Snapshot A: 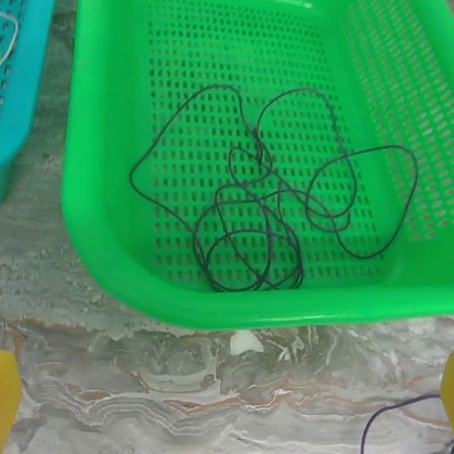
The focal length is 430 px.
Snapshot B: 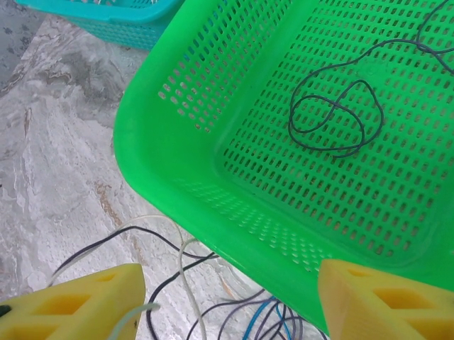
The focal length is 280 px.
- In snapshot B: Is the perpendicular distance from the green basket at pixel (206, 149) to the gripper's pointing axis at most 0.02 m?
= no
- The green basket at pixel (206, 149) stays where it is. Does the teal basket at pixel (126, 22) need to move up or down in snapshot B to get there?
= down
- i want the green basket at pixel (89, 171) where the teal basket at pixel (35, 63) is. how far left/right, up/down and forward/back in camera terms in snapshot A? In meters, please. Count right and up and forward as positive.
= -0.030, 0.053, 0.011
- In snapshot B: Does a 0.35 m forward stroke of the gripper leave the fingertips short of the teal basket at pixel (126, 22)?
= no
